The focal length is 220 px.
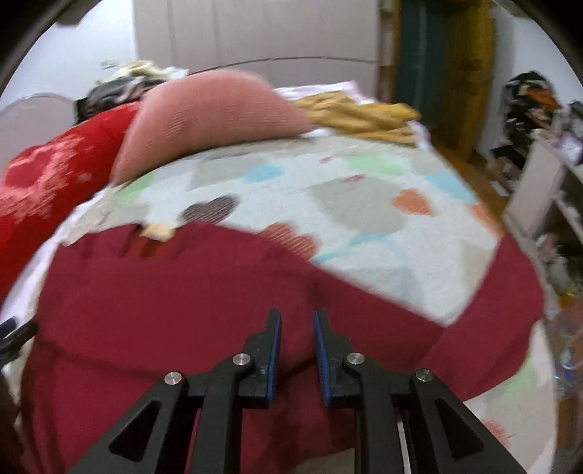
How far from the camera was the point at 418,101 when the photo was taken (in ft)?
6.53

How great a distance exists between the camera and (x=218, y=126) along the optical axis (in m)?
0.35

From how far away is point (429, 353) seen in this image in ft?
0.40

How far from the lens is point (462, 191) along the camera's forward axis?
0.28 m

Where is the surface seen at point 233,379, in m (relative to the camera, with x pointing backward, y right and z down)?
(-0.066, -0.020, 0.041)

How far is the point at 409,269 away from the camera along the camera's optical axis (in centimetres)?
18.9

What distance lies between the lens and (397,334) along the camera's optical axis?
13.7cm

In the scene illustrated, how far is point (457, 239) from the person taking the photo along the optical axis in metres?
0.21

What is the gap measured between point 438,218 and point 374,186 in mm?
96

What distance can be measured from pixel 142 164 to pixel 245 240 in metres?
0.31

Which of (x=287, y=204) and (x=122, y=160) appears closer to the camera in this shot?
(x=287, y=204)

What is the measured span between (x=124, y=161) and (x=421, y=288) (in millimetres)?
500

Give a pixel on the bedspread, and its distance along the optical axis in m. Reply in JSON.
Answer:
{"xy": [364, 204], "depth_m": 0.250}

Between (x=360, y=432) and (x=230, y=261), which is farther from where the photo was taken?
(x=230, y=261)

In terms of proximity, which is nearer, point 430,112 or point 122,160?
point 122,160

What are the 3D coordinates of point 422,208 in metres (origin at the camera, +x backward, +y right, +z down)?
(-0.244, 0.164, -0.062)

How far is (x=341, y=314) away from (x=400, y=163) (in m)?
0.30

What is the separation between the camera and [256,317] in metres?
0.16
